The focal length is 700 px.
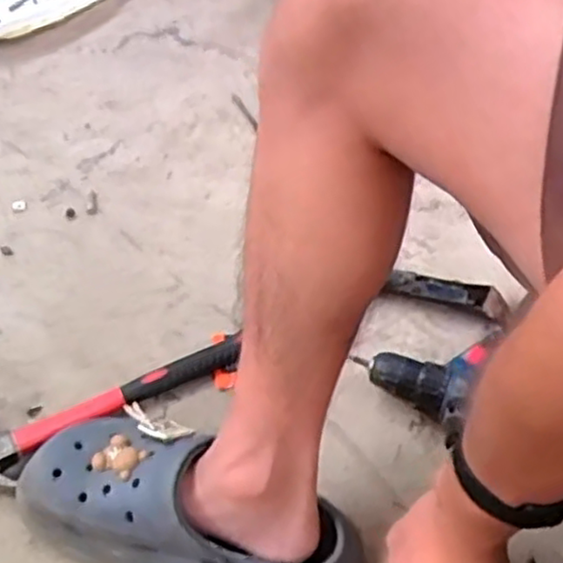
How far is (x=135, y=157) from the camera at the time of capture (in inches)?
35.93

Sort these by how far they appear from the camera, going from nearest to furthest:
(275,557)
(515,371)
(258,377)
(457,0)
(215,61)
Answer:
(515,371), (457,0), (258,377), (275,557), (215,61)

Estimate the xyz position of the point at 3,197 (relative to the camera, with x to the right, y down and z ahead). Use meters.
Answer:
(-0.338, -0.103, 0.851)

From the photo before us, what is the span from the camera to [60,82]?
1.040m

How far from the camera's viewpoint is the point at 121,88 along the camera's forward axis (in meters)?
1.011

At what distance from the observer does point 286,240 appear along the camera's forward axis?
42.1 centimetres

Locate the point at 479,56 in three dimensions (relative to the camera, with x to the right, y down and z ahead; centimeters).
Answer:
(9.7, -11.0, 33.4)

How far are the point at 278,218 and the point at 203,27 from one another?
32.59 inches

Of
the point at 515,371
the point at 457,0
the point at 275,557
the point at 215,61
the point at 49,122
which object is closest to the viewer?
the point at 515,371

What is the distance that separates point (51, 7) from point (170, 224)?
1.784 feet

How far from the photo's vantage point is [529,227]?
34.9 cm

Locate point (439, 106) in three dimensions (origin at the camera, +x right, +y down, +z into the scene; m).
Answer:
(0.079, -0.088, 0.346)

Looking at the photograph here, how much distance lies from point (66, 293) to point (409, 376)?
377 mm

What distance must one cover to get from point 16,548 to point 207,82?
689mm

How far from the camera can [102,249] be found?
81.2cm

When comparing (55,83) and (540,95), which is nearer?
(540,95)

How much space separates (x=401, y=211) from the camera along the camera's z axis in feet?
1.374

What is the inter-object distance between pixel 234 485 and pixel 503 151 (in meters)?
0.305

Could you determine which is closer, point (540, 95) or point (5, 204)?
point (540, 95)

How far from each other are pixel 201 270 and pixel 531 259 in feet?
1.573

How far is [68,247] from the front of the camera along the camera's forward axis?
808mm

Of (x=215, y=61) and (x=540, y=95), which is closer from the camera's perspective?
(x=540, y=95)

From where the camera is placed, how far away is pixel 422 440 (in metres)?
0.643
